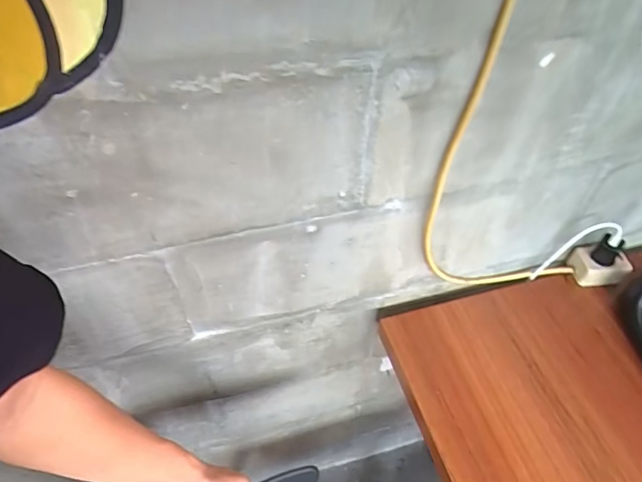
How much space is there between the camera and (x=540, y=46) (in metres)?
0.486

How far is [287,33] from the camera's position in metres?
0.401

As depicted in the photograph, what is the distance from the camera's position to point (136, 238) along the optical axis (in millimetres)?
489

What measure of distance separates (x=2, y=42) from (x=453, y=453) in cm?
62.5

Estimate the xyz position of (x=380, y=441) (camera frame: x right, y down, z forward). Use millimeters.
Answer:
(158, 532, 1205)

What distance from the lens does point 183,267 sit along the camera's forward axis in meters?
0.542

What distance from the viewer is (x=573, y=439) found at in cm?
59.9

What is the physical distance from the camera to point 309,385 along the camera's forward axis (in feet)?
2.791

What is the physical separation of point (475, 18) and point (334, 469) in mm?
1155

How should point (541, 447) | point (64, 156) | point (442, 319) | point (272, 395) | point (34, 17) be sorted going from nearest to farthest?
point (34, 17) → point (64, 156) → point (541, 447) → point (442, 319) → point (272, 395)

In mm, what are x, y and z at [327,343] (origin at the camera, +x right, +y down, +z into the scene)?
(11, 173, 769)

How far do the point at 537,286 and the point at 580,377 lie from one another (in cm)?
16.2

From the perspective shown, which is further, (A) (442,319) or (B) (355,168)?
(A) (442,319)

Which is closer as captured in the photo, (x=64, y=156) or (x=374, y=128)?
(x=64, y=156)

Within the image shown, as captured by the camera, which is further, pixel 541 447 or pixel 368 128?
pixel 541 447

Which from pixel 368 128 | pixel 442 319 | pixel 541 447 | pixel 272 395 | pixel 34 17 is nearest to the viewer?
pixel 34 17

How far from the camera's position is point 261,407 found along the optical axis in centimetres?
85.7

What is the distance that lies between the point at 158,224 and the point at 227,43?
0.205m

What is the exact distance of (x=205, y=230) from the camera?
0.511m

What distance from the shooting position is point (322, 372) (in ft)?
2.739

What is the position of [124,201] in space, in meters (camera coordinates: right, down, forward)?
(-0.195, -0.039, 0.450)

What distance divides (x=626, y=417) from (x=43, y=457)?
71.4 centimetres

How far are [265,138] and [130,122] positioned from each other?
0.412ft
